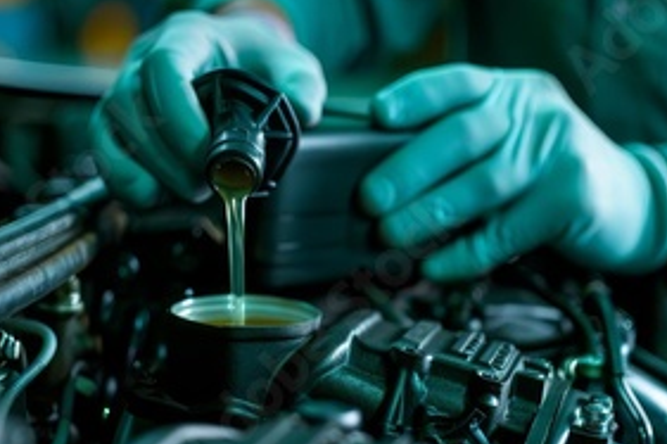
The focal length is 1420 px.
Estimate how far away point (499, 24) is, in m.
1.164
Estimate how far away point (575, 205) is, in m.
0.816
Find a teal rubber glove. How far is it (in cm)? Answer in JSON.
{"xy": [513, 176], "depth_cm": 81.3}
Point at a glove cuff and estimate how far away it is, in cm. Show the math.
Position in the image: (656, 212)
Edge pixels: (656, 150), (656, 269)
Apparent size = 269 - 150 = 119 px
Actual size ≈ 7.3 cm
Depth = focal length * actual size / apparent size = 1420 * 7.3 / 119 = 87.1 cm
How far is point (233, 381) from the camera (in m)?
0.597
